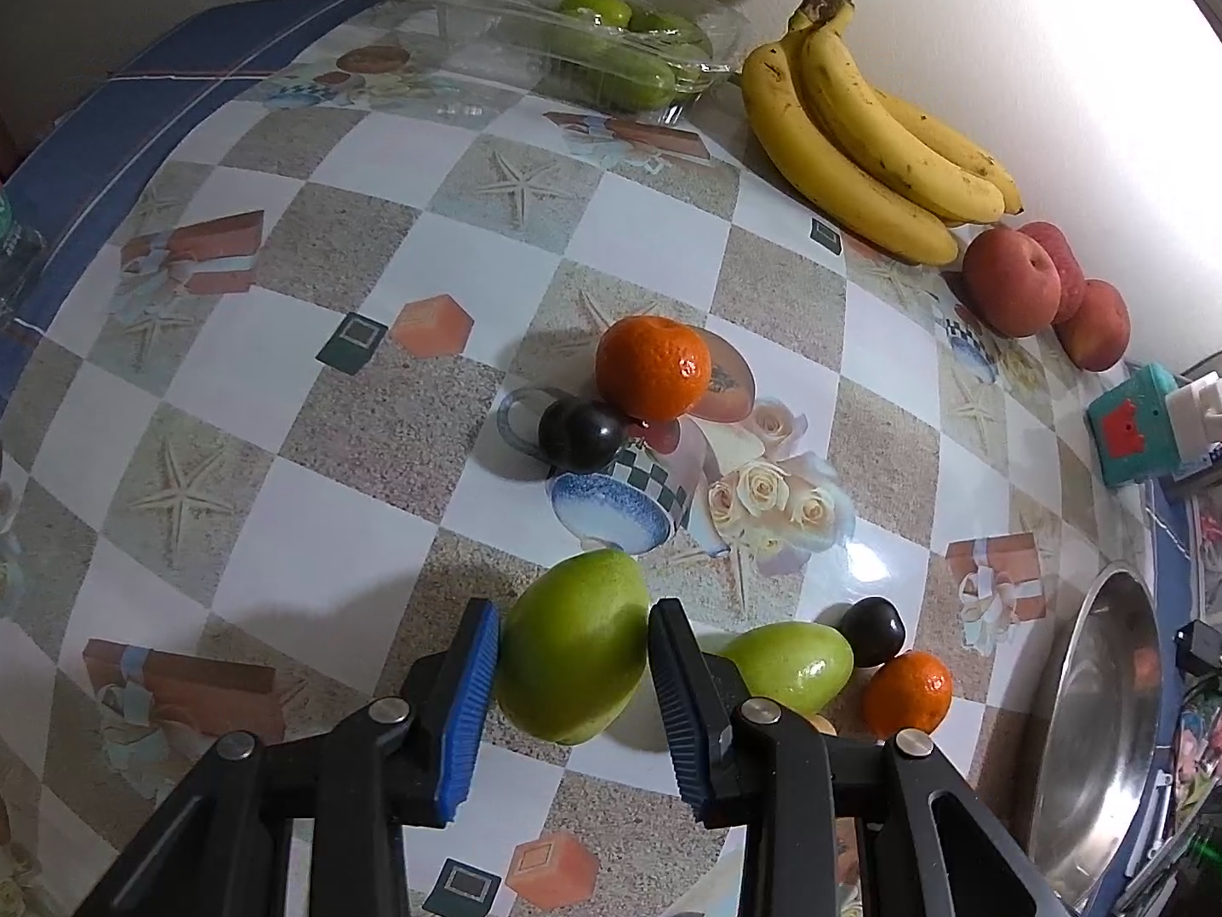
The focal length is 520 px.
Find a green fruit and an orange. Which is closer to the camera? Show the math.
Green fruit: at (574, 638), depth ≈ 11.0 cm
Orange: at (650, 361), depth ≈ 16.4 cm
Compare the depths: 11.0 < 16.4
Answer: green fruit
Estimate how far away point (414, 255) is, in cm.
20.0
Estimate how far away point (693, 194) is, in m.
0.233
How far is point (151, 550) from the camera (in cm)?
15.0
